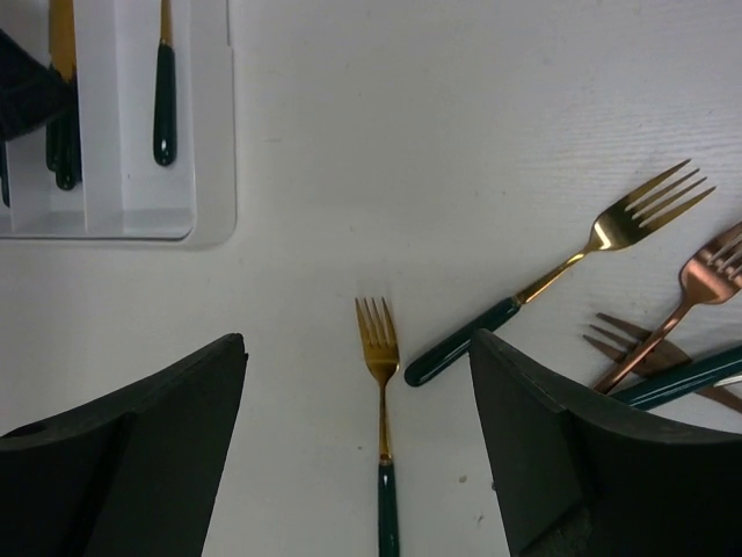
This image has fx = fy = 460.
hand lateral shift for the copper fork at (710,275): Right by 175 mm
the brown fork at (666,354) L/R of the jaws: Right
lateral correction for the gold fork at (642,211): Right by 147 mm
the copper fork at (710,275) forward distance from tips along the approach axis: 67 mm
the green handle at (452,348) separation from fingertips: 136 mm
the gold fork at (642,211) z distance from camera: 238 mm
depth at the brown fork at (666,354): 239 mm
